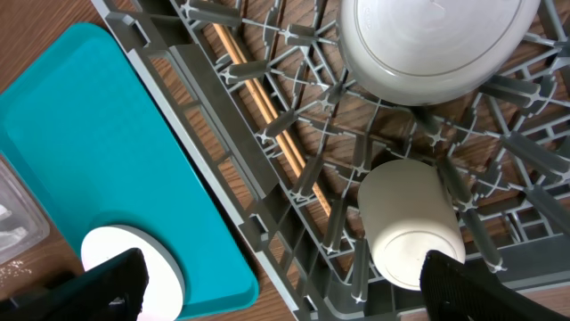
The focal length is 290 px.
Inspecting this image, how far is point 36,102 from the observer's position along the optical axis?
1.316 feet

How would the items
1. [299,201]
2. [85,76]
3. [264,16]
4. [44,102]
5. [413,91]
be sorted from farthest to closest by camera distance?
[44,102] → [85,76] → [299,201] → [264,16] → [413,91]

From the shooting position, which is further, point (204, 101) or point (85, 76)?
point (85, 76)

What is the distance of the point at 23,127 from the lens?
16.77 inches

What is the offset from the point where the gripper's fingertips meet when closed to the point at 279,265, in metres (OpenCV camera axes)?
(-0.003, 0.058, 0.158)

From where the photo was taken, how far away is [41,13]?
0.350m

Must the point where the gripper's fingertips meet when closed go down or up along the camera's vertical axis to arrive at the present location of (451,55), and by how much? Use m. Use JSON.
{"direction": "up", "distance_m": 0.091}

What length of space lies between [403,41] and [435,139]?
6.7 cm

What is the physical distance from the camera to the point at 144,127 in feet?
1.178

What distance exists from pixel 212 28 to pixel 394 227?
0.816 feet

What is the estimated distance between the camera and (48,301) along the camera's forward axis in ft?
0.200

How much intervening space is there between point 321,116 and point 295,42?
0.247 ft

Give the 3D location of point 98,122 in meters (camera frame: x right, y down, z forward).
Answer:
(-0.244, -0.049, 0.379)

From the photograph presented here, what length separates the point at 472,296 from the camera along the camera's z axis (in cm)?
7.0

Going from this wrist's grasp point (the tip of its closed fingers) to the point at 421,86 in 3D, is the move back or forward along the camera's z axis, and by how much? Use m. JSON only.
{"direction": "forward", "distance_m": 0.071}

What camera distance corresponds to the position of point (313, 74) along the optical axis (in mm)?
268

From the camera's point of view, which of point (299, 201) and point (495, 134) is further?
point (299, 201)

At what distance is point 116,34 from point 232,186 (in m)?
0.198

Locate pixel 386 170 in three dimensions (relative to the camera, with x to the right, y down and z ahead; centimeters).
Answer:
(8.2, 0.9, 22.8)

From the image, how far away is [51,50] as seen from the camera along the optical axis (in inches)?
13.55

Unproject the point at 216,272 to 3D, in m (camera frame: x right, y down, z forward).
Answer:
(-0.093, 0.160, 0.409)

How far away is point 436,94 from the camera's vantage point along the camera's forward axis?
0.563ft

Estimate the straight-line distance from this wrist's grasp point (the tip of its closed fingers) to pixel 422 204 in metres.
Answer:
0.132

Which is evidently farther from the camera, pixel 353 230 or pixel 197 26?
pixel 353 230

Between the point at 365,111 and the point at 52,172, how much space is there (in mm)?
468

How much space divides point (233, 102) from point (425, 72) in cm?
18.6

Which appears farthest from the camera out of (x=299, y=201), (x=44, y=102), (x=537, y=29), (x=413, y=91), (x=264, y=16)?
(x=44, y=102)
